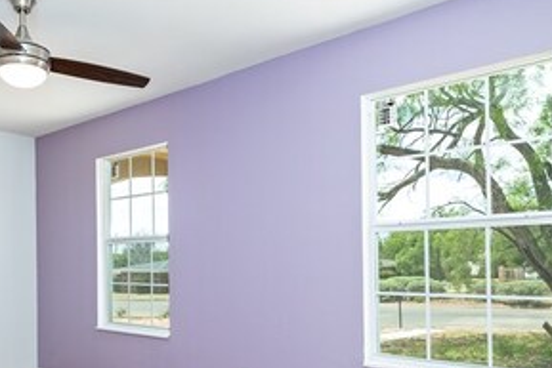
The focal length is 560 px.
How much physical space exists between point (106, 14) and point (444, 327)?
244 centimetres

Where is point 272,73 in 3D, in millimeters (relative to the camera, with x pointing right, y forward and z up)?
(-60, 3839, 704)

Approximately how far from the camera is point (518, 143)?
300cm

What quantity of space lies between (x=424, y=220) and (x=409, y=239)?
137 millimetres

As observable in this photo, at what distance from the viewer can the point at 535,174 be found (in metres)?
2.94

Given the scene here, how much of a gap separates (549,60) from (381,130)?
2.77 ft

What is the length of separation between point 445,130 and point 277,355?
165 cm

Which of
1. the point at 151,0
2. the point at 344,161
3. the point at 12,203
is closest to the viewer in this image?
the point at 151,0

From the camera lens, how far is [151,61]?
3.70 m

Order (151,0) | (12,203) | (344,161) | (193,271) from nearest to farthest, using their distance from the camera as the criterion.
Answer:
(151,0) → (344,161) → (193,271) → (12,203)

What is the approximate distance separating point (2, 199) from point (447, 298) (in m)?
4.11

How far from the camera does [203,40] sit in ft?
11.3

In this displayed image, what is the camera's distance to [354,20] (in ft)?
11.0

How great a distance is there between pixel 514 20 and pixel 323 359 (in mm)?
2007

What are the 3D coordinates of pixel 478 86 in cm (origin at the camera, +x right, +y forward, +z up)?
(97, 315, 46)

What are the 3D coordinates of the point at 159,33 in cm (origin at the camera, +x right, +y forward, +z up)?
(-69, 327, 85)

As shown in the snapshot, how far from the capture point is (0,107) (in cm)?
441

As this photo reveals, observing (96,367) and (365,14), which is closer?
(365,14)

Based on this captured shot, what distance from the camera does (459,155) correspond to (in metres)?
3.17

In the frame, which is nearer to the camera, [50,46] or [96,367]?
[50,46]

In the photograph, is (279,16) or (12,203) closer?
(279,16)

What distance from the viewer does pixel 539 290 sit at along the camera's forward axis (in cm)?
288

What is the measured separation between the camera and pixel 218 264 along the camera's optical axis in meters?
3.95
